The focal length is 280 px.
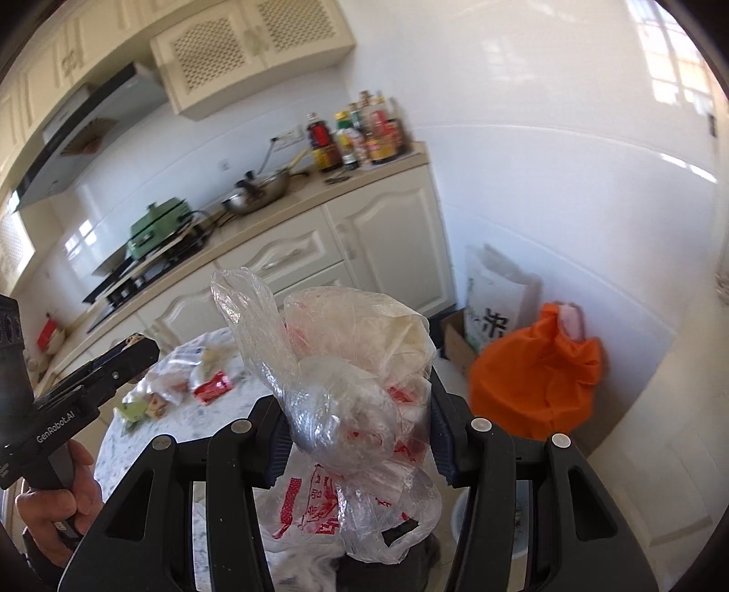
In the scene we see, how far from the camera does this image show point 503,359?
584 mm

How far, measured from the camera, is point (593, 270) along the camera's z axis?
428 mm

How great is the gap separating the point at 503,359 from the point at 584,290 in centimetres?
25.4

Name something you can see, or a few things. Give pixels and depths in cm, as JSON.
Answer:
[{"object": "orange bag", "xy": [538, 387], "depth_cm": 54.8}, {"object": "white printed sack", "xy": [494, 300], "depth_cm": 70.3}]

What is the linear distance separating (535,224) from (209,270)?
0.944 metres

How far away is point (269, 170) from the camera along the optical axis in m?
1.201

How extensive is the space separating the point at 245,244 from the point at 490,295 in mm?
743

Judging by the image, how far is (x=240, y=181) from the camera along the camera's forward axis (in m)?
0.830

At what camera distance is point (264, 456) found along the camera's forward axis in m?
0.066

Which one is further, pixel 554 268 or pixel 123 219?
pixel 123 219

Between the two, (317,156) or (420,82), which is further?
(317,156)

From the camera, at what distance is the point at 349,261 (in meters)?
0.971

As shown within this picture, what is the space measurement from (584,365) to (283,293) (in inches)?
36.30

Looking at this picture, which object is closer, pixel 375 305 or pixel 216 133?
pixel 375 305

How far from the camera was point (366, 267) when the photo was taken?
1004mm

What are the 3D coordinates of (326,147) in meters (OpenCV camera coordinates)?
(-0.128, -0.639, 1.059)

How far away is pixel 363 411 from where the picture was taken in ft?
0.247

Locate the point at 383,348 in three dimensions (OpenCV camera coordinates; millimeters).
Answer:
(9, 17, 95)
